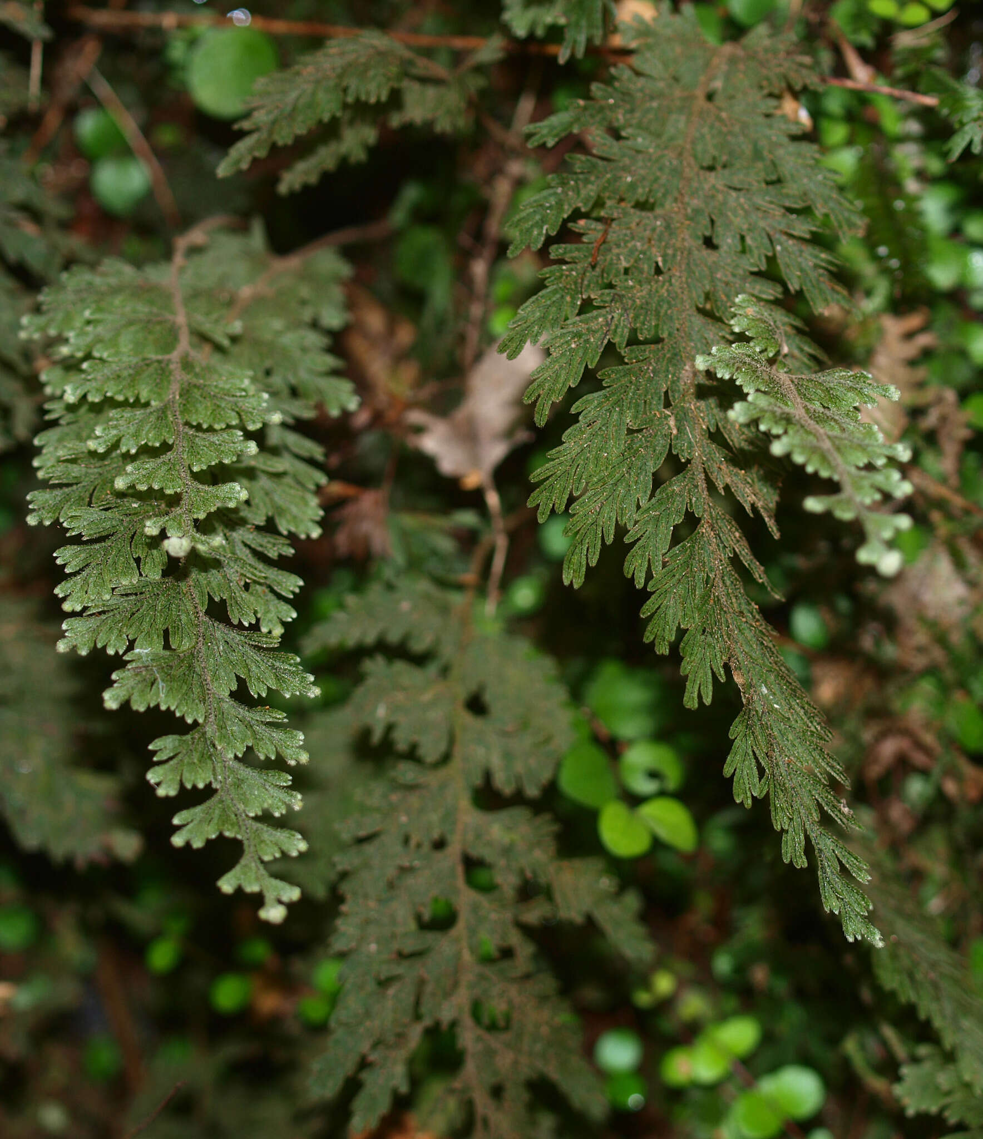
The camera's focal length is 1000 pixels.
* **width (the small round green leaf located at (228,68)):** 0.6 in
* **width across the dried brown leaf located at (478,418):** 0.6 in
